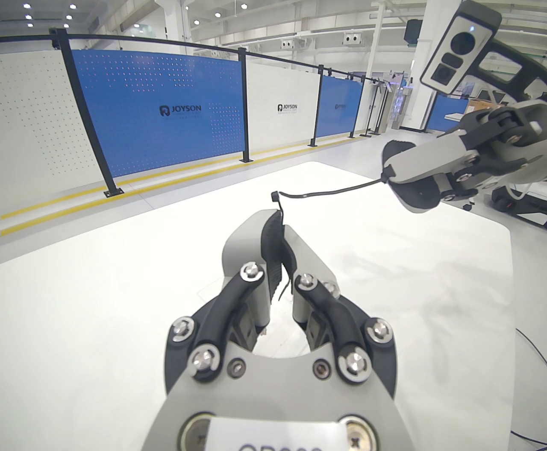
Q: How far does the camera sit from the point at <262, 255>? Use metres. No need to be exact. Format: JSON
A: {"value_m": 0.10}
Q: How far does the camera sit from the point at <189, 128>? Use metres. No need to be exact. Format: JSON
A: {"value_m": 1.85}
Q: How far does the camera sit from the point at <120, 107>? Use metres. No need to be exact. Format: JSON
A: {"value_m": 1.43}
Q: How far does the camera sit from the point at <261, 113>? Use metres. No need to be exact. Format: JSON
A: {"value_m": 2.38}
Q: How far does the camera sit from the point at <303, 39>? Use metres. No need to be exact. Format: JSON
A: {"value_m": 4.48}
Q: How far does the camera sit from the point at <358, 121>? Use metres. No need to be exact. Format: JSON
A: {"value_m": 3.80}
